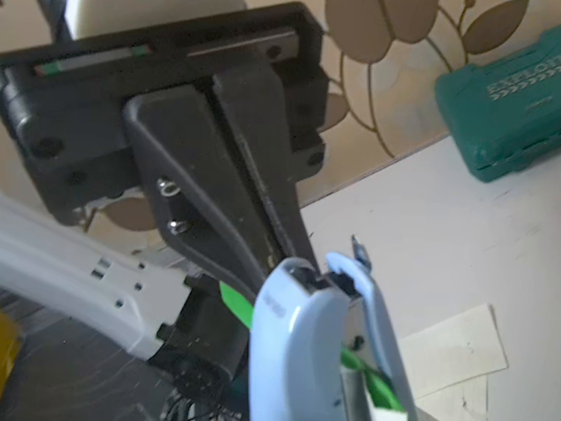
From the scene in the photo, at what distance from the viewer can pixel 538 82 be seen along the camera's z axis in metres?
0.593

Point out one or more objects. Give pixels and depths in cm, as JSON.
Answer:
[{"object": "light-blue stapler", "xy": [299, 395], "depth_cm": 12.4}]

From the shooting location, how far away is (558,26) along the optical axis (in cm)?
65.3

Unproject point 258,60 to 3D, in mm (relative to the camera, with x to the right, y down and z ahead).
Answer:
(-5, -50, 191)

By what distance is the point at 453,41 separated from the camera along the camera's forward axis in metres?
0.688

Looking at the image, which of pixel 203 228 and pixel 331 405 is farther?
pixel 203 228

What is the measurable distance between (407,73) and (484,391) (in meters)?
0.441

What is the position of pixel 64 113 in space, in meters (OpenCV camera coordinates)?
(-0.059, -0.026, 0.175)

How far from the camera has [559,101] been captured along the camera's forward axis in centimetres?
55.2

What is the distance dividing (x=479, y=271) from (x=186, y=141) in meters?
0.434

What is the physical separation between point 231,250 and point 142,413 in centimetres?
52.1

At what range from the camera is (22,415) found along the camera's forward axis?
74.4 cm

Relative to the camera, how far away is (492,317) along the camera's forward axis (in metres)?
0.479

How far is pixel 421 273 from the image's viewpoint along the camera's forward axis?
56.5 centimetres

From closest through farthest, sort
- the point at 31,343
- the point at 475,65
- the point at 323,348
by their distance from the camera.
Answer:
1. the point at 323,348
2. the point at 475,65
3. the point at 31,343

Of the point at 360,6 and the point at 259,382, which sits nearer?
the point at 259,382

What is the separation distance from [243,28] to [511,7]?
60.8cm

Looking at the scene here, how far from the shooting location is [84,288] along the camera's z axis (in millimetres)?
487
